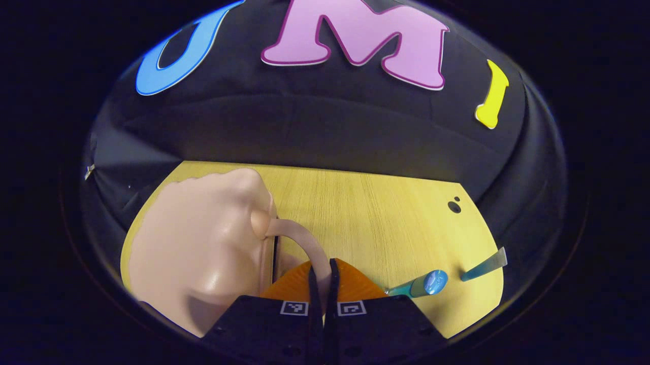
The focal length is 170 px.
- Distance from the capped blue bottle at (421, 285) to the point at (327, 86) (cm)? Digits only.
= 39.6
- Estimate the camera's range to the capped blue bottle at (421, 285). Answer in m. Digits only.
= 0.127
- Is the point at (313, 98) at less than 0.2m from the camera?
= No.
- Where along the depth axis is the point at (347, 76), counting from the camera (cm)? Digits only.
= 24.8
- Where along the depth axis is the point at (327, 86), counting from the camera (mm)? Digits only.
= 268
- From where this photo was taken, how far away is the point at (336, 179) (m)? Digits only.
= 0.440
